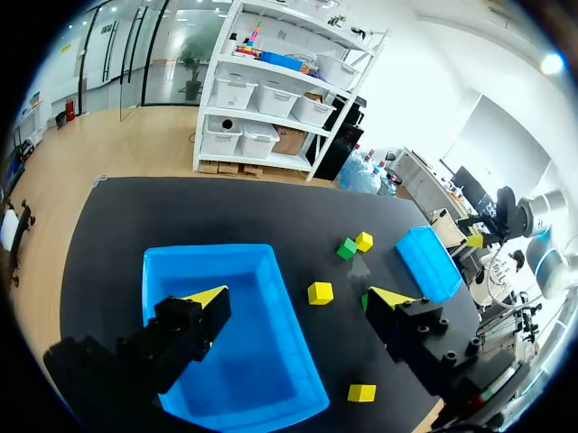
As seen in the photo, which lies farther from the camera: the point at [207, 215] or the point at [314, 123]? The point at [314, 123].
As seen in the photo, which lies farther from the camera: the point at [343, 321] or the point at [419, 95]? The point at [419, 95].
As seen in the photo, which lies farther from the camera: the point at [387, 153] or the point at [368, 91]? The point at [387, 153].
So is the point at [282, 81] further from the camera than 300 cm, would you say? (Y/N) N.
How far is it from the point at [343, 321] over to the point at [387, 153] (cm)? 294 cm.
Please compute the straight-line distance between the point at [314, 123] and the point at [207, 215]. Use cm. 141 cm.
